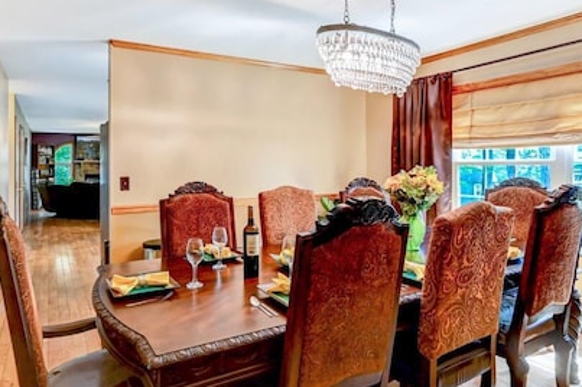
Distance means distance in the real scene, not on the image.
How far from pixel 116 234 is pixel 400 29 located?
3.07 m

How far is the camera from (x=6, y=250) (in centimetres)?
115

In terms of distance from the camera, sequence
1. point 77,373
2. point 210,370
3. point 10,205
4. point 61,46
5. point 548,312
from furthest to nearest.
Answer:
point 10,205 > point 61,46 > point 548,312 > point 77,373 > point 210,370

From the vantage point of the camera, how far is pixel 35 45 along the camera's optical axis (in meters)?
3.44

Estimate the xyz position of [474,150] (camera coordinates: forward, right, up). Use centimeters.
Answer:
(427, 177, 44)

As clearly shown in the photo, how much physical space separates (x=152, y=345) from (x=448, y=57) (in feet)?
13.4

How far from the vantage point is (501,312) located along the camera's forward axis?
2469mm

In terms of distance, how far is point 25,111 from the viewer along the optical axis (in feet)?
24.3

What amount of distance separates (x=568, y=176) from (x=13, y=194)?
264 inches

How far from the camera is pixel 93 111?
7557mm

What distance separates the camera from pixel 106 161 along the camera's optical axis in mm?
3977

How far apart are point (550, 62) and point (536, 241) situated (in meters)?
2.17

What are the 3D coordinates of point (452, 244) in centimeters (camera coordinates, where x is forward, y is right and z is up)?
(164, 59, -18)

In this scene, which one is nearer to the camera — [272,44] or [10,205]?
[272,44]

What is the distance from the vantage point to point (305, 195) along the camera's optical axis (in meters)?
3.22

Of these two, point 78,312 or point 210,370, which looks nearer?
point 210,370

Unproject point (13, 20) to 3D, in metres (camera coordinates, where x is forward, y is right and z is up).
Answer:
(2.81, -2.12, 1.32)

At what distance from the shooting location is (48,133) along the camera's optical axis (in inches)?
470

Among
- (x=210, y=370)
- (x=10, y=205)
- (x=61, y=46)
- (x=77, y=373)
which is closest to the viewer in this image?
(x=210, y=370)

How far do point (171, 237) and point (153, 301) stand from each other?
0.95m

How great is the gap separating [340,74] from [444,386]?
1.72 m

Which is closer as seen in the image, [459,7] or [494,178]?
[459,7]

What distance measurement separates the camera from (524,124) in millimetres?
3650
